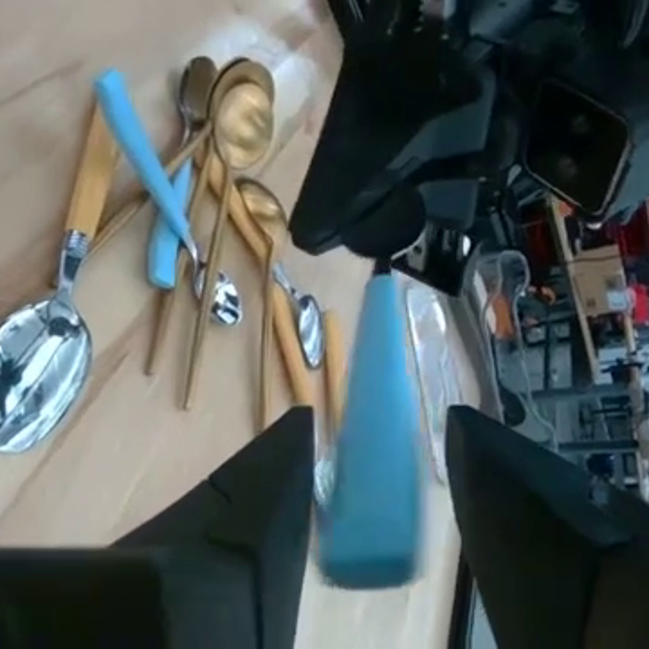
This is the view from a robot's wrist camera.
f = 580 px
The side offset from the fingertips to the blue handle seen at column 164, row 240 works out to 9.5 cm to the left.
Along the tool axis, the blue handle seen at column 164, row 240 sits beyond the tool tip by 20.8 cm.
